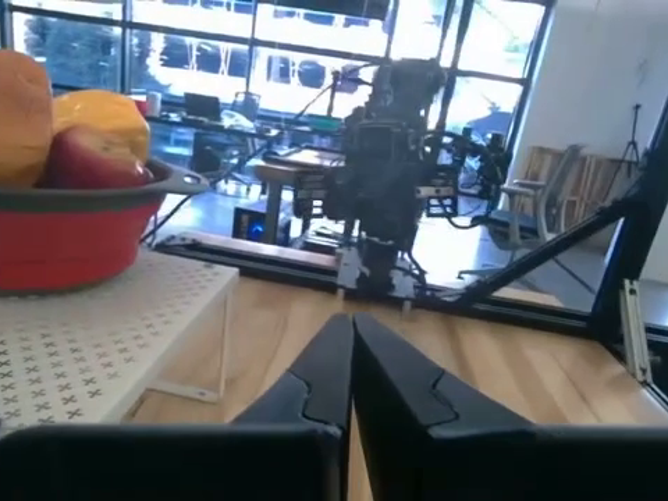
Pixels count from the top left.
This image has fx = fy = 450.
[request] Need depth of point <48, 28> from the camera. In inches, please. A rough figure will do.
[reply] About 150 inches
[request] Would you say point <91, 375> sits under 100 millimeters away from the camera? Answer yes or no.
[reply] No
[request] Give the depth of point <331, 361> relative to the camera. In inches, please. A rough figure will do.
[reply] About 3 inches
